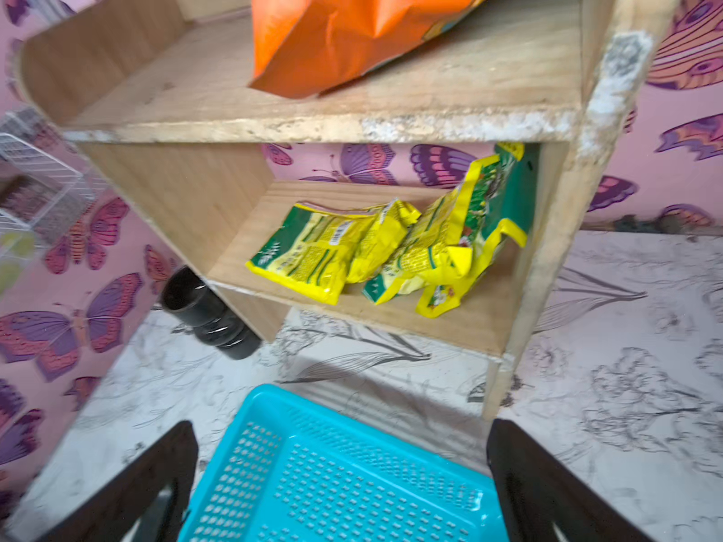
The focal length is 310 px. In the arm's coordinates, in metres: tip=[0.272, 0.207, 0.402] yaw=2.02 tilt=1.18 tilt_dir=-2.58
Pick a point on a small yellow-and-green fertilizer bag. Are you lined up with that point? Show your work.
Small yellow-and-green fertilizer bag: pixel (305, 256)
Where the gripper would land if lowered straight down: (425, 516)
Error right in the image ≈ -0.090 m
Error up in the image ≈ 0.220 m
Image right, in the arm's axes = (cos(yaw), sin(yaw)) = (cos(2.02), sin(2.02)) = (-0.434, 0.901)
Image up, in the arm's axes = (-sin(yaw), cos(yaw)) = (-0.901, -0.434)
Move = error right × image right + error up × image up = -0.090 × (-0.434, 0.901) + 0.220 × (-0.901, -0.434) = (-0.159, -0.177) m
New position = tip + move = (0.272, 0.207) + (-0.159, -0.177) = (0.113, 0.030) m
Distance to move = √((-0.159)² + (-0.177)²) = 0.238 m
Lined up (within 0.02 m)? 0.238 ≥ 0.02, so no
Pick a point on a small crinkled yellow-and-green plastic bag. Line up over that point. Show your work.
Small crinkled yellow-and-green plastic bag: pixel (398, 215)
Where the gripper would land if lowered straight down: (425, 516)
Error right in the image ≈ 0.025 m, ignoring height (the point only appears left of the landing spot because of the viewpoint)
Error up in the image ≈ 0.210 m
Image right, in the arm's axes = (cos(yaw), sin(yaw)) = (cos(2.02), sin(2.02)) = (-0.434, 0.901)
Image up, in the arm's axes = (-sin(yaw), cos(yaw)) = (-0.901, -0.434)
Move = error right × image right + error up × image up = 0.025 × (-0.434, 0.901) + 0.210 × (-0.901, -0.434) = (-0.200, -0.069) m
New position = tip + move = (0.272, 0.207) + (-0.200, -0.069) = (0.072, 0.138) m
Distance to move = √((-0.200)² + (-0.069)²) = 0.212 m
Lined up to begin with (within 0.02 m)? 0.212 ≥ 0.02, so no
